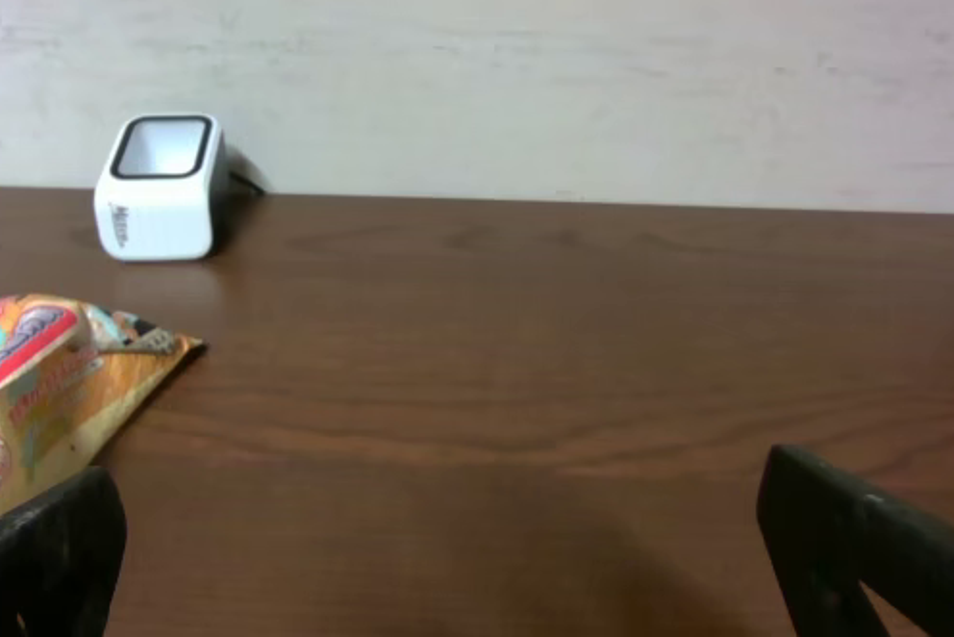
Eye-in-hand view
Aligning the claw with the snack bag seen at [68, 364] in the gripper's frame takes 18 cm left and 9 cm down.
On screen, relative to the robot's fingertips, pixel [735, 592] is lower.
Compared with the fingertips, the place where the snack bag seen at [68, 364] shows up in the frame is higher.
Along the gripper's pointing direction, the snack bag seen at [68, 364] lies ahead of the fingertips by 19 cm.
